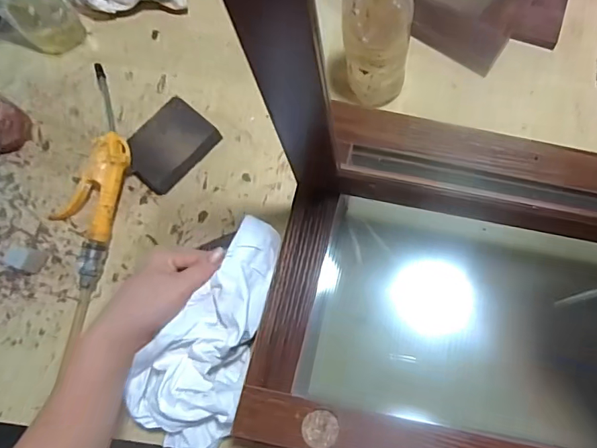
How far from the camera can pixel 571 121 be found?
21.30 inches

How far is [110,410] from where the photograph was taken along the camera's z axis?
425 millimetres

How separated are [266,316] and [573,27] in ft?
1.779

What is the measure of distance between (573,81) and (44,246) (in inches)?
27.00

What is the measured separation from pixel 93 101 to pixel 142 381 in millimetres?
360

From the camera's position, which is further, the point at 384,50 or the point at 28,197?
the point at 28,197

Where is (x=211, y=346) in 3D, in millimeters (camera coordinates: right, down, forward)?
(-81, 123, 474)

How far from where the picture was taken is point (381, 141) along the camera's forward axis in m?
0.477

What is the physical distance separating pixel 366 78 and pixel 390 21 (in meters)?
0.082

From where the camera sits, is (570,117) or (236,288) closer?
(236,288)

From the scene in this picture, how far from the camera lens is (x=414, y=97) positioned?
586 millimetres

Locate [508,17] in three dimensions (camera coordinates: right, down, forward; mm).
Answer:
(266, -260, 552)

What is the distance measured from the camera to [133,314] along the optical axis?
0.442 meters

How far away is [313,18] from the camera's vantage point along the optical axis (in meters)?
0.253

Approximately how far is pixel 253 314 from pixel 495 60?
44.8 centimetres

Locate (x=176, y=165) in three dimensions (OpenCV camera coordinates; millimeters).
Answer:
(-135, -67, 592)

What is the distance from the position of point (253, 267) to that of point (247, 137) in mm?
202

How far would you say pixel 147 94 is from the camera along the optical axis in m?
0.651

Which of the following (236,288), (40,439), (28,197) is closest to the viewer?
(40,439)

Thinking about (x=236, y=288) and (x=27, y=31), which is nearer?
(x=236, y=288)

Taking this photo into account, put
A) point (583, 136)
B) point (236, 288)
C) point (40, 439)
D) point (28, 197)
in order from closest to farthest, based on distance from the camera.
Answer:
point (40, 439), point (236, 288), point (583, 136), point (28, 197)

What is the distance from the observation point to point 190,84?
650mm

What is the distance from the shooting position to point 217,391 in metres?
0.478
